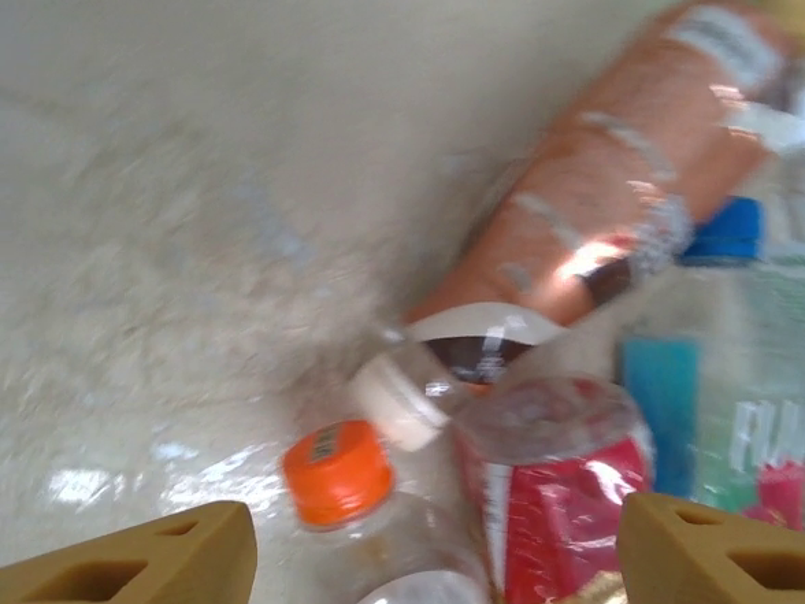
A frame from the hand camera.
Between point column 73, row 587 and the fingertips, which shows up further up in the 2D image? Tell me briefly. In the 2D image, the fingertips appear further up.
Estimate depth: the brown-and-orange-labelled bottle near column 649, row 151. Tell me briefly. Somewhere near 0.148 m.
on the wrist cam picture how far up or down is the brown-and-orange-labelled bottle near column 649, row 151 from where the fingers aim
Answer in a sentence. Nudge it 0.051 m up.
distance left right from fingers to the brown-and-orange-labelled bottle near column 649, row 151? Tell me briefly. Estimate: 0.060 m to the right.
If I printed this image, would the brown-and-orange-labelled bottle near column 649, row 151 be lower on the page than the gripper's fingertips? No.
